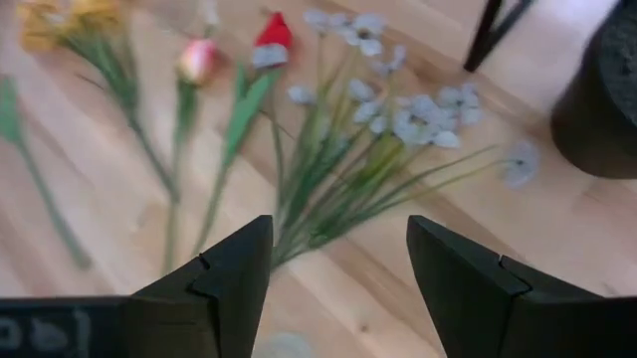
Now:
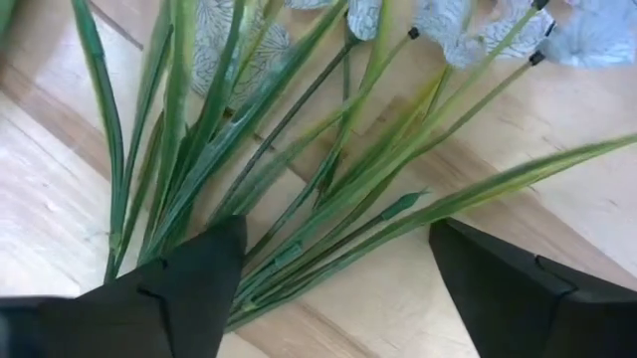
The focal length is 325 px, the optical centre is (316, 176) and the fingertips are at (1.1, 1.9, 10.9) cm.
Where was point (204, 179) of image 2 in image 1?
[315, 185]
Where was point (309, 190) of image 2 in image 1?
[349, 188]
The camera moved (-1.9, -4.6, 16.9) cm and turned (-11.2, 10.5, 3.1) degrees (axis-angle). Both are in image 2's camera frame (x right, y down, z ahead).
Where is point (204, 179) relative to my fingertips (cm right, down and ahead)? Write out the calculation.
Match in image 1: (315, 185)
Lens distortion: small
Corrected for the turn = (315, 185) rotated by (11.2, -10.5, -3.1) degrees = (253, 122)
Shift in y = 122 - 179 = -57 px
Pixels from centre = 122 - 176 = -54 px
Depth = (focal length · move down - pixels from centre · move ahead) / shift = (325 · (-4.6) - (-54) · 16.9) / (-57) = (-1495 - (-912.6)) / (-57) = -582.4 / (-57) = 10.2 cm
Right of the camera = (x - centre x) · depth / focal length = (204 - 316) · 10.2 / 325 = -3.5 cm
Down from the camera = (y - centre y) · depth / focal length = (179 - 176) · 10.2 / 325 = 0.1 cm
From the fingertips = (right, down, depth) - fingertips = (-3.5, 0.1, 10.2) - (1.1, 1.9, 10.9) = (-4.6, -1.8, -0.7) cm
Between the fingers? no
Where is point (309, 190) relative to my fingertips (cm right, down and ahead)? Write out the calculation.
Match in image 1: (349, 188)
Lens distortion: small
Corrected for the turn = (349, 188) rotated by (11.2, -10.5, -3.1) degrees = (288, 124)
Shift in y = 124 - 190 = -66 px
Pixels from centre = 124 - 176 = -52 px
Depth = (focal length · move down - pixels from centre · move ahead) / shift = (325 · (-4.6) - (-52) · 16.9) / (-66) = (-1495 - (-878.8)) / (-66) = -616.2 / (-66) = 9.3 cm
Right of the camera = (x - centre x) · depth / focal length = (309 - 316) · 9.3 / 325 = -0.2 cm
Down from the camera = (y - centre y) · depth / focal length = (190 - 176) · 9.3 / 325 = 0.4 cm
From the fingertips = (right, down, depth) - fingertips = (-0.2, 0.4, 9.3) - (1.1, 1.9, 10.9) = (-1.3, -1.5, -1.6) cm
Between the fingers? no
